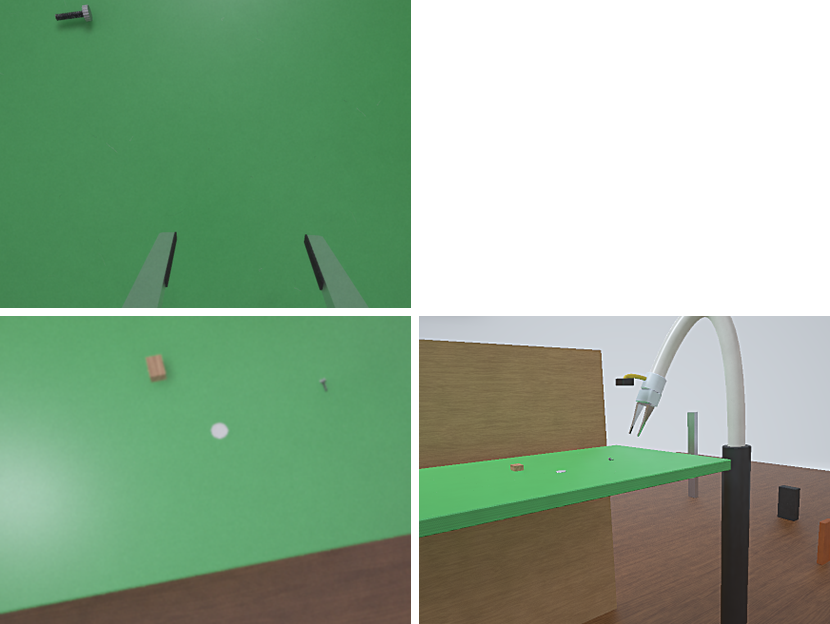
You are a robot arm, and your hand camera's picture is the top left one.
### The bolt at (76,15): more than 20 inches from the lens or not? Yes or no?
No

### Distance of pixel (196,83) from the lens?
Approx. 8.9 inches

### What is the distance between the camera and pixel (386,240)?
Approx. 9.0 inches

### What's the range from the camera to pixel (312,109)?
Approx. 9.0 inches

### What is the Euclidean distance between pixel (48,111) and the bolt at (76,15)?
Approx. 2.4 inches

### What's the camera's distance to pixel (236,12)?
Approx. 9.0 inches

